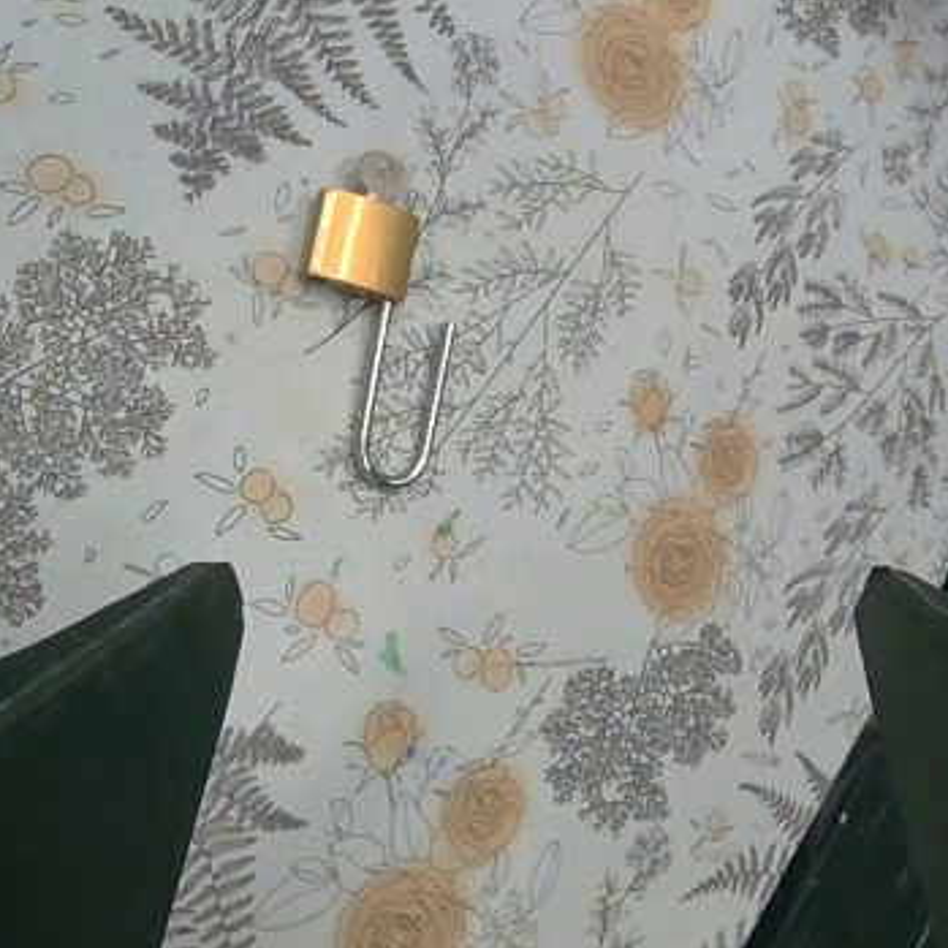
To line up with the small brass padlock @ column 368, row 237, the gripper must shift left.
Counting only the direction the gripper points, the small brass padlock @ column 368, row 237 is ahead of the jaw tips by 16 cm.
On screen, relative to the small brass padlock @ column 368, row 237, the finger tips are lower.
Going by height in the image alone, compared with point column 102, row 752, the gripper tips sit higher.
